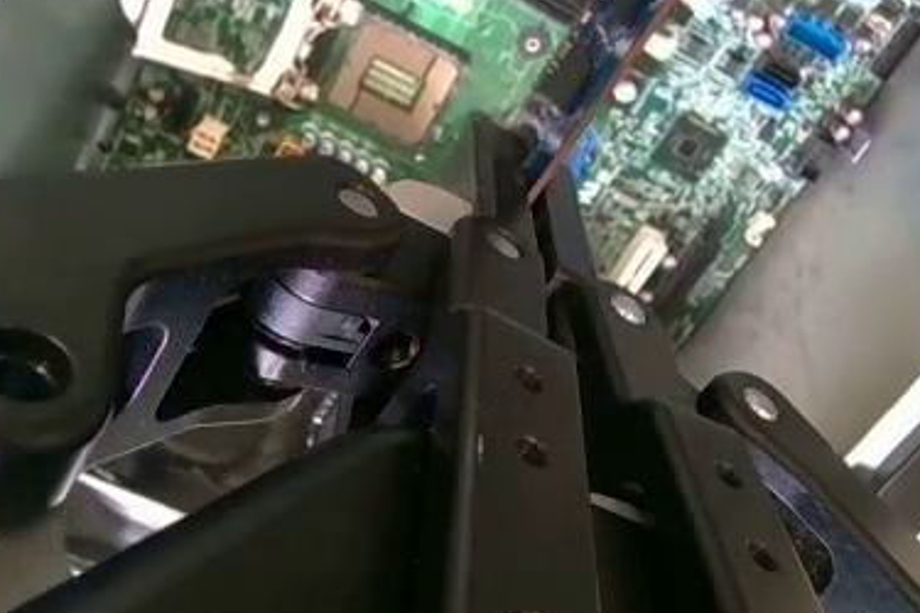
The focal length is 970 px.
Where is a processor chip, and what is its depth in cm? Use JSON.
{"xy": [393, 82], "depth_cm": 36.1}
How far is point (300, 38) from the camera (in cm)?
34.9
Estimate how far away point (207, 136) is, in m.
0.363
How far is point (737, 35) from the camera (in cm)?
34.9
